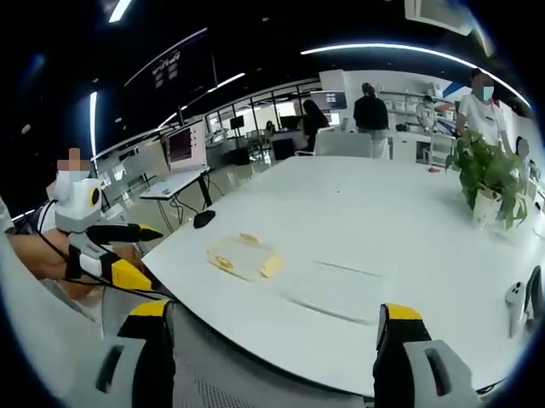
The surface at 215,105 and the surface at 419,229 sit about 6.53 m from each other.
The surface at 326,76 and the surface at 332,202 sit about 4.62 m from each other.
The surface at 232,135 and the surface at 305,359 sit about 5.78 m from each other.
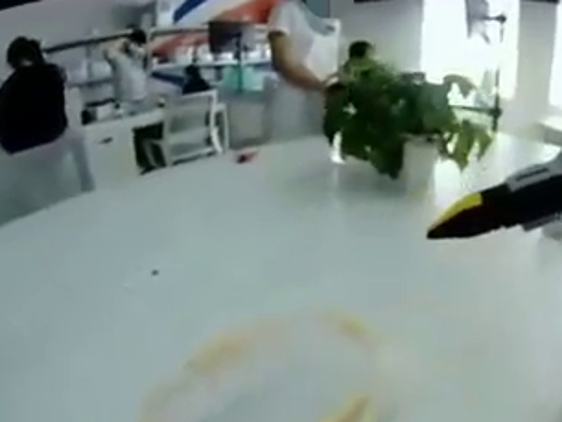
The surface at 537,312 and the surface at 229,35 sit about 3.90 m from each other.
The surface at 533,113 and the surface at 524,4 sit about 1.62 m from each other.
The surface at 330,391 and the surface at 181,172 sit about 0.87 m from each other.
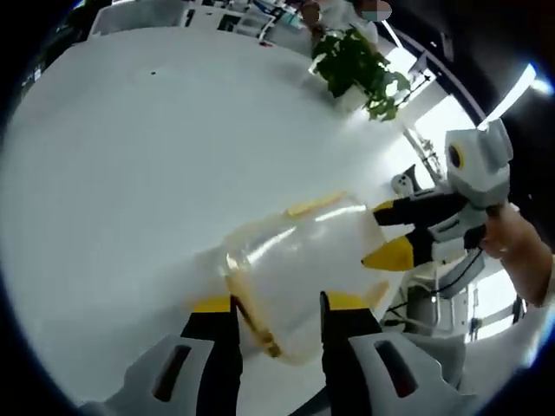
The surface at 236,89 and the surface at 270,69 sit about 0.24 m from each other.
The surface at 231,137 and the surface at 185,170 sit about 0.09 m from each other.
The surface at 368,126 and the surface at 304,133 sit about 0.47 m from each other.
